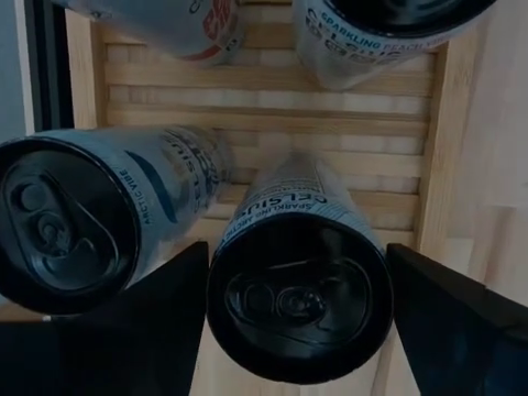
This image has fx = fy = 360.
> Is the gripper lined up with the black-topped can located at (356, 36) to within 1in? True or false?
false
